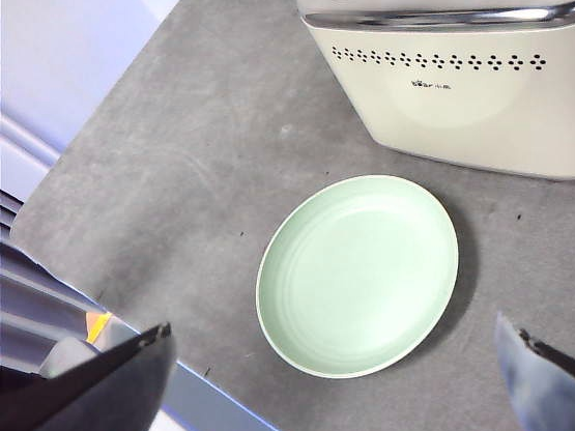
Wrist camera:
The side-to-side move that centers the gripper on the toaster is 0.127 metres to the right.
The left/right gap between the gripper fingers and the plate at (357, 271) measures 0.018 metres to the right.
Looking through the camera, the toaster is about 0.305 metres away.
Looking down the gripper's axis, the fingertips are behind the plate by 0.284 metres.
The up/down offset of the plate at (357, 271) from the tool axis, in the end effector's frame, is 0.110 metres down.
